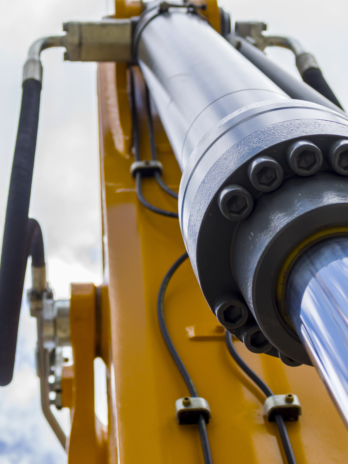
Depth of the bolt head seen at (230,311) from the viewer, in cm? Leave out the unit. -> 61.2
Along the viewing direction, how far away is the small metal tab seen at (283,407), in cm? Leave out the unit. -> 82.5
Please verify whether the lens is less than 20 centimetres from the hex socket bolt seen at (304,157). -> No.
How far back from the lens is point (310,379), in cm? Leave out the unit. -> 88.6
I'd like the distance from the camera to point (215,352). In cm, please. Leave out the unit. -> 91.1
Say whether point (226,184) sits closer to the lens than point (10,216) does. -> Yes.
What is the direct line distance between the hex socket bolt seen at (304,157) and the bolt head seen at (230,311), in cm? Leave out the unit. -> 14.9
